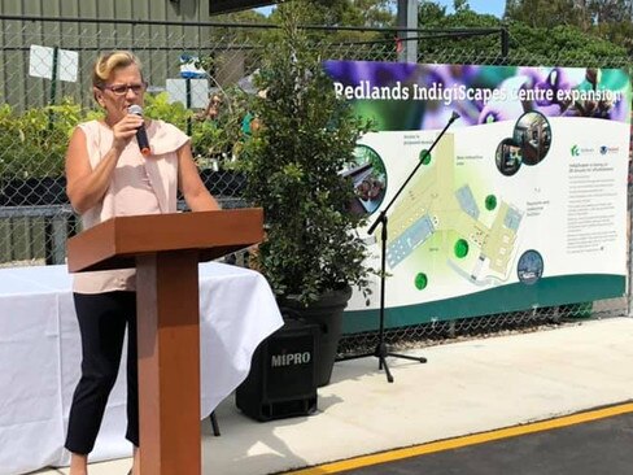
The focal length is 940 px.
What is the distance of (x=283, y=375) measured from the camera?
520cm

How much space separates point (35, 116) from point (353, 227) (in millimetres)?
2397

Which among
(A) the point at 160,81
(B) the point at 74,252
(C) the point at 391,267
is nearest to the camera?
(B) the point at 74,252

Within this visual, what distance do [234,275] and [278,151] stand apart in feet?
3.29

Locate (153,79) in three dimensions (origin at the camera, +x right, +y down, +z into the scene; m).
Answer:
(-1.88, -1.82, 10.91)

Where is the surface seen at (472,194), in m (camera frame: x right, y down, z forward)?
(1.17, -0.32, 7.02)

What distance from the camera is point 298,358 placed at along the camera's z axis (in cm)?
523

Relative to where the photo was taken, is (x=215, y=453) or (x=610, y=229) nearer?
(x=215, y=453)

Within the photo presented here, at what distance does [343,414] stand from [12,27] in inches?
287

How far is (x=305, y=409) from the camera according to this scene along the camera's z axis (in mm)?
5333

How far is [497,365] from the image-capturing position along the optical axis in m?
6.48

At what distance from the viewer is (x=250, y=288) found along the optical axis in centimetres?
489

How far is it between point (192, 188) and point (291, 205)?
6.30 feet

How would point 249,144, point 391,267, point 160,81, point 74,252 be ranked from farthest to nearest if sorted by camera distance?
point 160,81
point 391,267
point 249,144
point 74,252

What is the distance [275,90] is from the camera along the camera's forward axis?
559 cm

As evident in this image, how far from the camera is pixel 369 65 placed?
6.34 m

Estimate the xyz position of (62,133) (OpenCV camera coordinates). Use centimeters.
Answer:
(-173, -71, 645)

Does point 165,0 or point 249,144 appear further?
point 165,0

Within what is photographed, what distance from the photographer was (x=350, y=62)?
247 inches

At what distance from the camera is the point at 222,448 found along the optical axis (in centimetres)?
478

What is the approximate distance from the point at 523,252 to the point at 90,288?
179 inches

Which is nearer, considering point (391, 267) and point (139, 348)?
point (139, 348)

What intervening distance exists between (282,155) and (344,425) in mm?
1606
